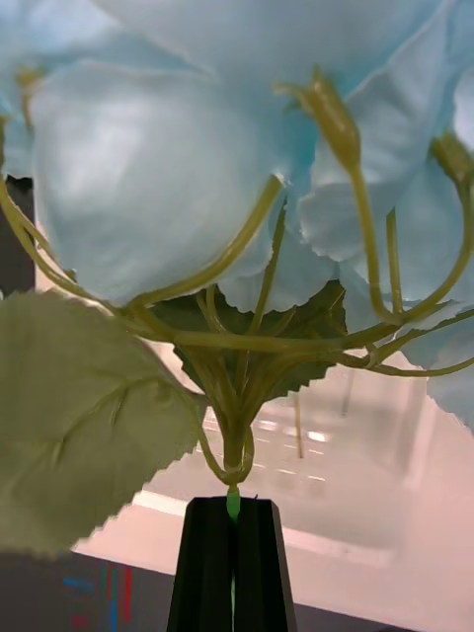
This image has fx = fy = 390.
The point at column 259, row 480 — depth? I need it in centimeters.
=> About 39.8 centimeters from the camera.
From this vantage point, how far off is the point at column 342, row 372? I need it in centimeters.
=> Approximately 35.4 centimeters.
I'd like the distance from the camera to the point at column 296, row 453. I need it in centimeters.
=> 36.9 centimeters.
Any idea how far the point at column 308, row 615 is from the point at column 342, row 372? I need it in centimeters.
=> 27.2 centimeters
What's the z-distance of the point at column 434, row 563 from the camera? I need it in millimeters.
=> It's about 375 millimeters away.
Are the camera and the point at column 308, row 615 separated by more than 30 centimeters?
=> Yes.
